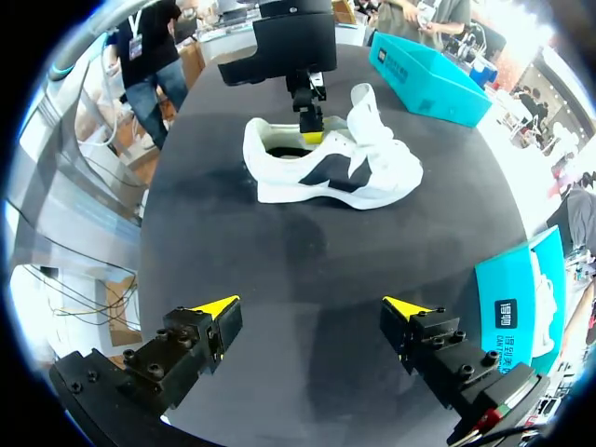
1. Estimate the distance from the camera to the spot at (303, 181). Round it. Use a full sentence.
Seen from the camera, the spot at (303, 181) lies at a depth of 25 centimetres.
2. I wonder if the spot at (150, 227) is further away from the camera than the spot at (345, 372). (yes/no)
yes
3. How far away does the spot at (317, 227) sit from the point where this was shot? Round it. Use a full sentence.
In camera coordinates, the spot at (317, 227) has a depth of 30 centimetres.
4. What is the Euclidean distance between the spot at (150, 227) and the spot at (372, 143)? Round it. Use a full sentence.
Between the spot at (150, 227) and the spot at (372, 143), the distance is 41 centimetres.
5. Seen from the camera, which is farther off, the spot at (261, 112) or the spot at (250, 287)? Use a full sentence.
Looking at the spot at (261, 112) and the spot at (250, 287), the one further back is the spot at (261, 112).
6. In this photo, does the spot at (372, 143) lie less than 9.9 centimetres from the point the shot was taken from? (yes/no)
no
